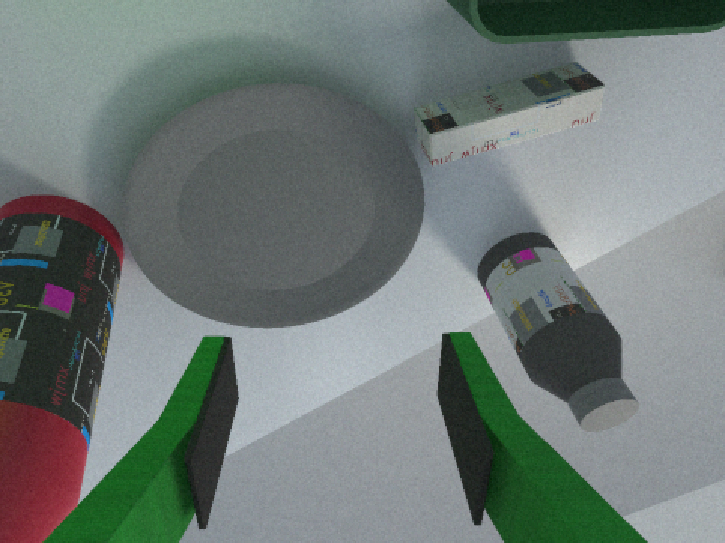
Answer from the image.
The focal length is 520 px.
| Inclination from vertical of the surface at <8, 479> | 26° |
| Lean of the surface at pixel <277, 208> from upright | 90° |
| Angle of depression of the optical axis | 45° |
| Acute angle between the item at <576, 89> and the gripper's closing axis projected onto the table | 12° |
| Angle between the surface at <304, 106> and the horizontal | 21° |
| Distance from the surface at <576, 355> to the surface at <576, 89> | 12.9 centimetres |
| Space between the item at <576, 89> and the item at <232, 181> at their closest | 0.5 centimetres |
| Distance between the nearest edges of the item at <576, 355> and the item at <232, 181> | 5.8 centimetres |
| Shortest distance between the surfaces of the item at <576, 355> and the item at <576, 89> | 8.6 centimetres |
